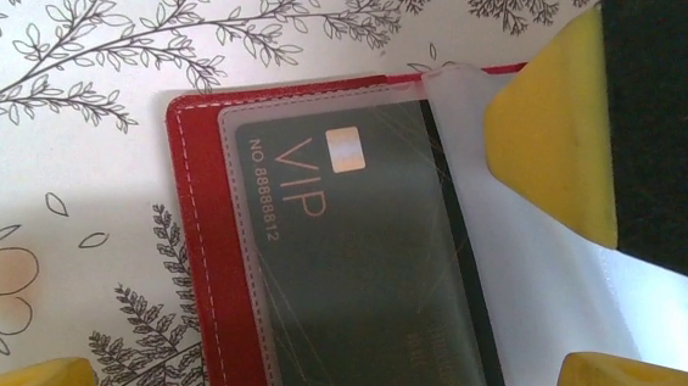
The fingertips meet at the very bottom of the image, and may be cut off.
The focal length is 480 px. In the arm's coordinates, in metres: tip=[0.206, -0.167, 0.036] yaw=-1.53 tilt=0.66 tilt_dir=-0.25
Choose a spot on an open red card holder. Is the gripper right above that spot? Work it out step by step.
Open red card holder: at (223, 297)
Where the gripper would land: (314, 363)
Offset right in the image ≈ -0.020 m
Offset up in the image ≈ 0.015 m
Image right, in the arm's axes = (cos(yaw), sin(yaw)) = (cos(-1.53), sin(-1.53)) = (0.041, -0.999)
Image up, in the arm's axes = (-sin(yaw), cos(yaw)) = (0.999, 0.041)
Move = offset right × image right + offset up × image up = -0.020 × (0.041, -0.999) + 0.015 × (0.999, 0.041) = (0.014, 0.021) m
Target = tip + move = (0.206, -0.167) + (0.014, 0.021) = (0.220, -0.146) m
Distance to move = √(0.014² + 0.021²) = 0.025 m
Lined up (within 0.02 m)? 0.025 ≥ 0.02, so no
